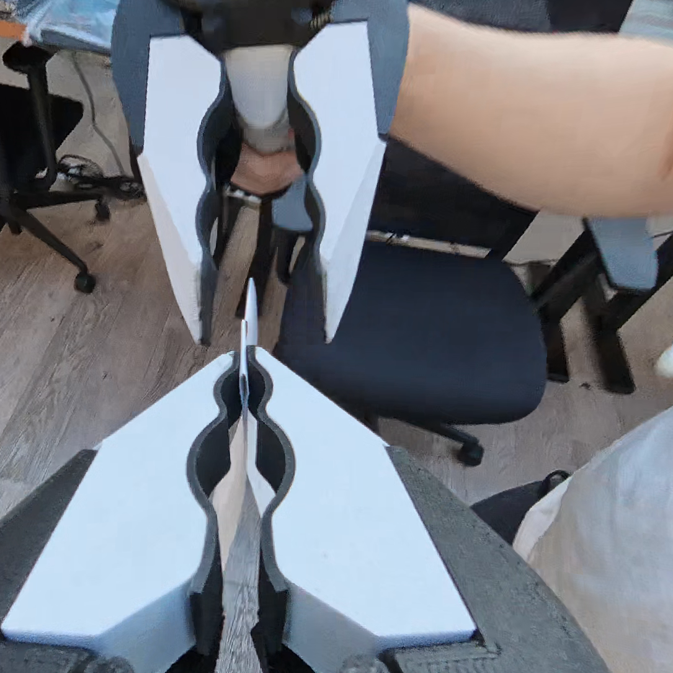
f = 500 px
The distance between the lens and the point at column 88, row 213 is 190 centimeters.
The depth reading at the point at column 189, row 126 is 16 centimeters.
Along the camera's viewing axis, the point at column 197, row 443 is 9 centimeters out.
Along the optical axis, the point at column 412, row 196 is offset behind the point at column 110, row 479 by 108 centimeters.
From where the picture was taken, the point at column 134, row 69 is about 17 centimeters away.
